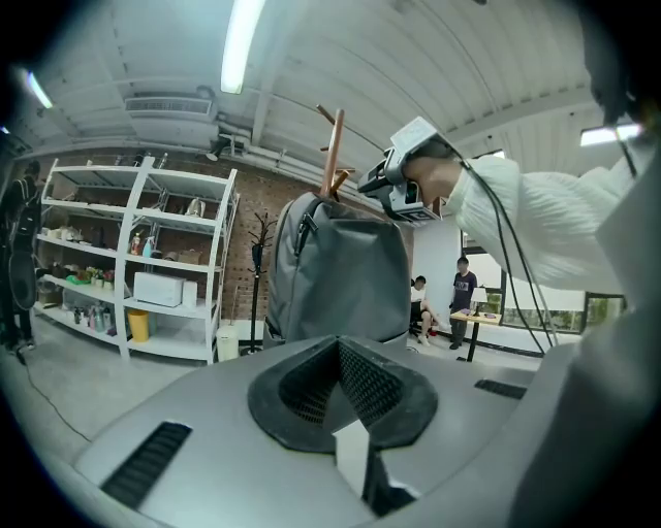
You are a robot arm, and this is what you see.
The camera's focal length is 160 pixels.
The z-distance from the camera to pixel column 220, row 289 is 1.59 m.
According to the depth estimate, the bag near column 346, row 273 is 0.20 m from the camera.
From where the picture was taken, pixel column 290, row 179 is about 2.11 m away.
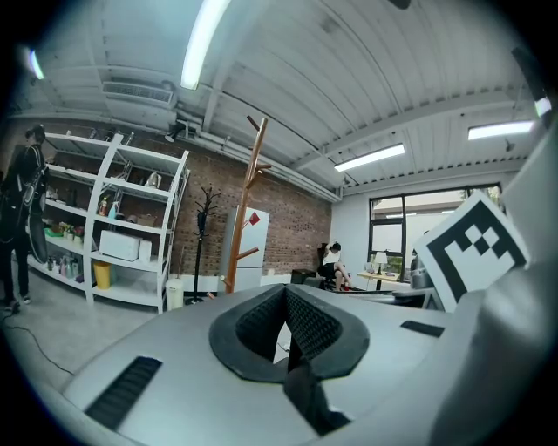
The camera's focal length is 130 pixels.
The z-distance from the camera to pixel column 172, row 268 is 1.58 m.
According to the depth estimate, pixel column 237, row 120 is 1.69 m from the camera.
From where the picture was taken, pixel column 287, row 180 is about 2.85 m away.
